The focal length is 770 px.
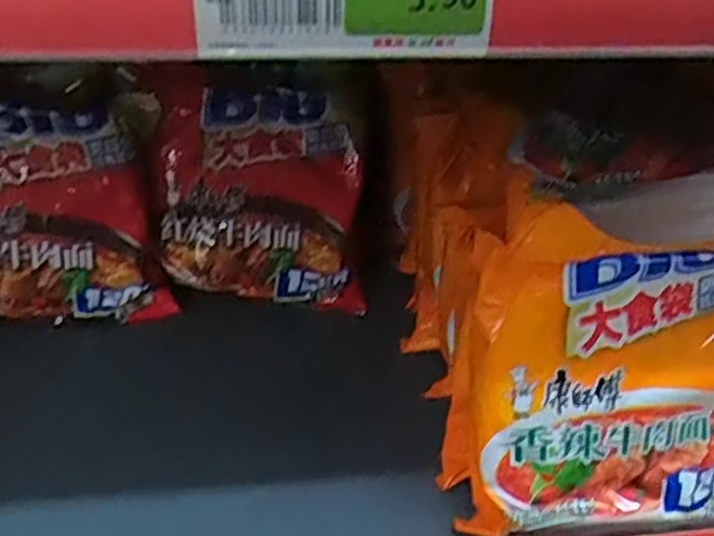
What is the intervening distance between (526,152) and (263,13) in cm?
18.7

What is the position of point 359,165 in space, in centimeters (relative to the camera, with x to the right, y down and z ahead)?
(0.2, -6.9, 51.7)

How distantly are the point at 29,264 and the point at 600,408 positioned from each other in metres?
0.353

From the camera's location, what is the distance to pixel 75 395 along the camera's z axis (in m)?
0.590

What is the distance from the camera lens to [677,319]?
1.193 feet

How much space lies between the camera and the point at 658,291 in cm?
35.8

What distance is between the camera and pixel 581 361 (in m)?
0.356

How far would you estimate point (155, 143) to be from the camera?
19.85 inches

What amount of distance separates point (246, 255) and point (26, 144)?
0.493 ft

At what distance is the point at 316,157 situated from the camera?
520 millimetres

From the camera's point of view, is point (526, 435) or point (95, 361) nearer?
point (526, 435)

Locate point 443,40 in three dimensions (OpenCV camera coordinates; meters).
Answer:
(0.024, -0.064, 0.217)

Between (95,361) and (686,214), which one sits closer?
(686,214)

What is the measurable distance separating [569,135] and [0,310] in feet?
1.198

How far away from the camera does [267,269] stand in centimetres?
52.9

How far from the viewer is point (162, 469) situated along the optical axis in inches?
23.79

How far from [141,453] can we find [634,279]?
0.409 metres

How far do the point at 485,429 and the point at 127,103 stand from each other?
288 mm

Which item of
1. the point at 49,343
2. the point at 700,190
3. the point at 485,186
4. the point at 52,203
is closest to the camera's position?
the point at 700,190

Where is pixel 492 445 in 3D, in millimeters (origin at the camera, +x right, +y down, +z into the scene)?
(65, 85, 367)

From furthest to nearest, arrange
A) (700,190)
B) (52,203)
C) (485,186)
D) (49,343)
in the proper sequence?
(49,343)
(52,203)
(485,186)
(700,190)

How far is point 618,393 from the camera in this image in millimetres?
359

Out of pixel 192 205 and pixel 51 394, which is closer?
pixel 192 205
